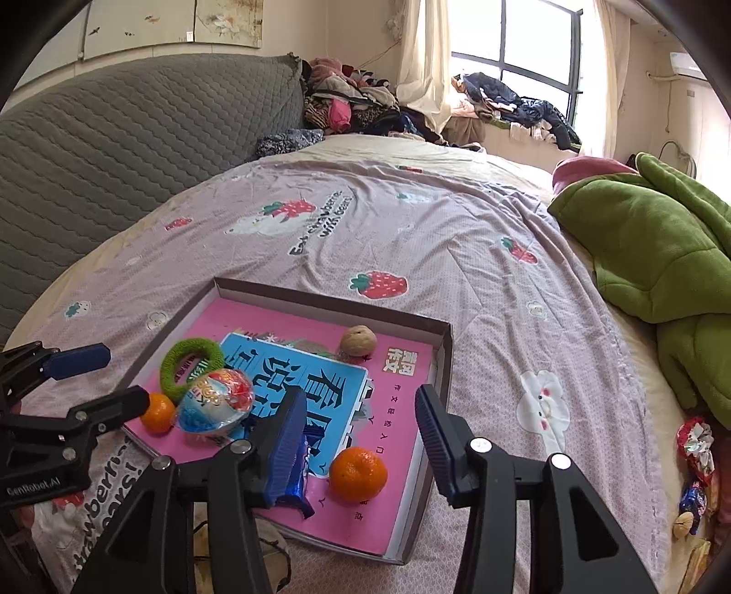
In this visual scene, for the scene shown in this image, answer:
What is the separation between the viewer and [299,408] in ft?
0.356

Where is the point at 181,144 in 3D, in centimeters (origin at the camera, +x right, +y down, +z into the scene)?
(-63.1, -61.0, 68.0)

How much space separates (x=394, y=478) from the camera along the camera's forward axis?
189mm

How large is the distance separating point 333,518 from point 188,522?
0.138m

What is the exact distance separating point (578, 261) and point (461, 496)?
0.507 meters

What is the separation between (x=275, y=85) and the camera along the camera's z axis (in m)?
1.029

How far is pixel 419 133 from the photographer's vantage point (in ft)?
5.547

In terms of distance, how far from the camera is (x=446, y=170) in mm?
836

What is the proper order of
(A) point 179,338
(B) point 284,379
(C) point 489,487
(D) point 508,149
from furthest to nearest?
(D) point 508,149, (A) point 179,338, (B) point 284,379, (C) point 489,487

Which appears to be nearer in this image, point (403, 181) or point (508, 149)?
point (403, 181)

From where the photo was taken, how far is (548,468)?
6.2 cm

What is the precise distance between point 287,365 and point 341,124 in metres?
1.641

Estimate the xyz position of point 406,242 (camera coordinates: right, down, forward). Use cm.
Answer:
(7.0, -12.5, 43.9)

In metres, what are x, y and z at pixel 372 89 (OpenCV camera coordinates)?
(0.068, -1.632, 1.491)

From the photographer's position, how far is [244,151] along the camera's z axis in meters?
0.985

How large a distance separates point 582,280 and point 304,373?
450mm

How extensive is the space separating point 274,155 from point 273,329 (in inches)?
40.77

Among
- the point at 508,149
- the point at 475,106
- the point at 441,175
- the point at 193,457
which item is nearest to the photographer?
the point at 193,457

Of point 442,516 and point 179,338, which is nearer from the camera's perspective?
point 442,516

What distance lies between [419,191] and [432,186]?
8.2 centimetres

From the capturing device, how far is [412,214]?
510 mm

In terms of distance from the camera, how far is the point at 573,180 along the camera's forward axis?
0.484 metres

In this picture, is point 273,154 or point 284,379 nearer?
point 284,379
